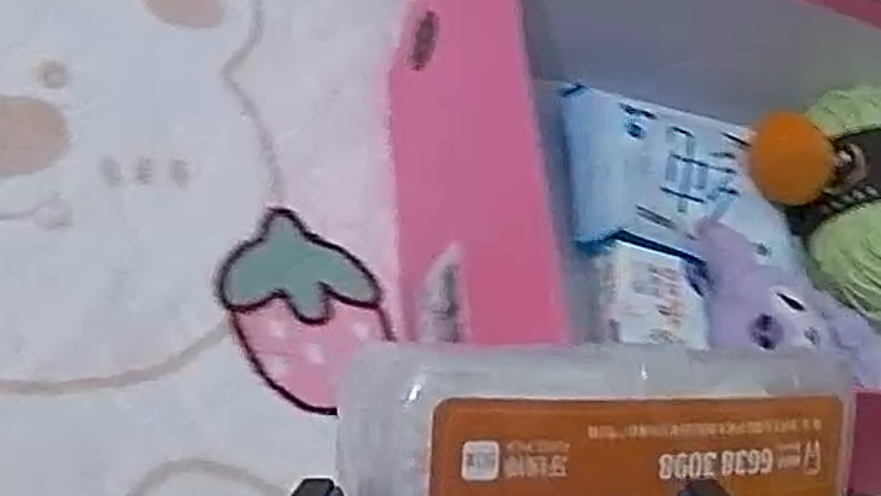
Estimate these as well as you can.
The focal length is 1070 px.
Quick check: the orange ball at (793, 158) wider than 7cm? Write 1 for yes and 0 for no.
0
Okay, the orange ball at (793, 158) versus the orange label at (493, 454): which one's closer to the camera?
orange label
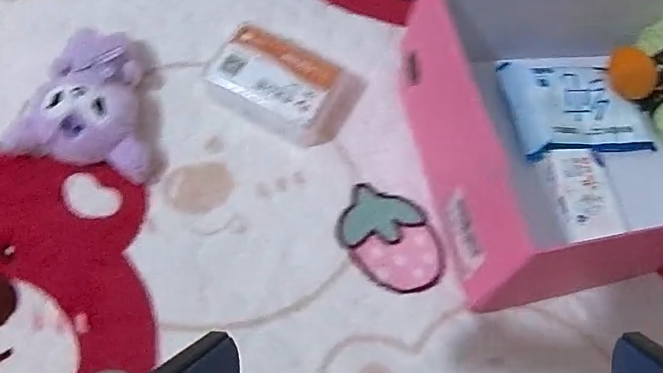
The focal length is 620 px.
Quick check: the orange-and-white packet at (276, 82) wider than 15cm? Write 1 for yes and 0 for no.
0
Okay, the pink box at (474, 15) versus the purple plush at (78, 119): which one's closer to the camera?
purple plush
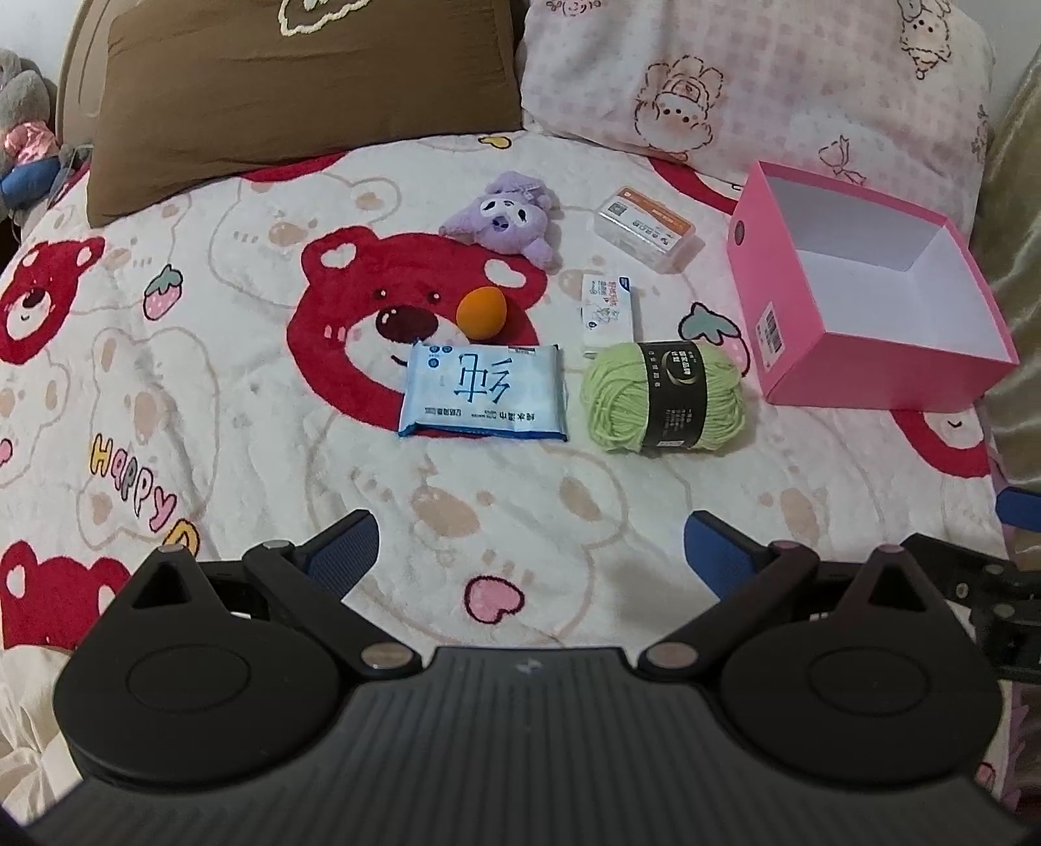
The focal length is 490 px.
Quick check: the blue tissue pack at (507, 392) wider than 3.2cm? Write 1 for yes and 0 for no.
1
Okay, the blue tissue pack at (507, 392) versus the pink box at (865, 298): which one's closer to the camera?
blue tissue pack
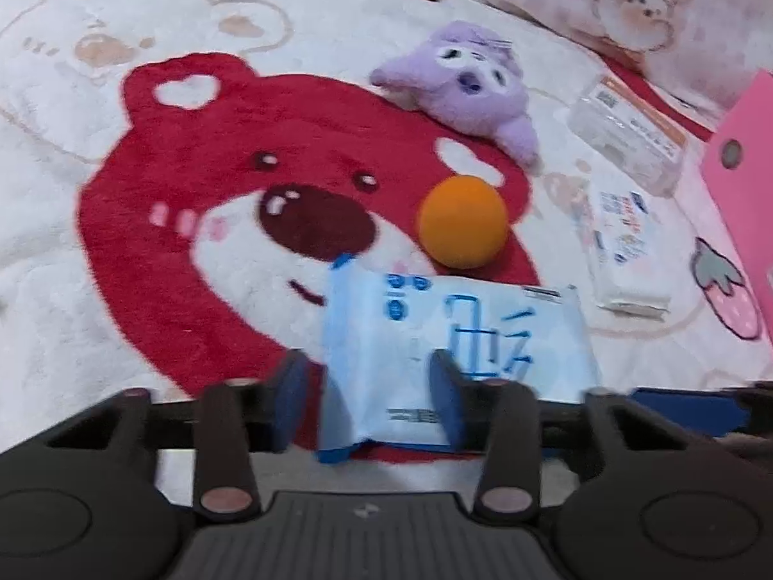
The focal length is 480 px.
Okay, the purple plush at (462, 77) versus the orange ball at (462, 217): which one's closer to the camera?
orange ball
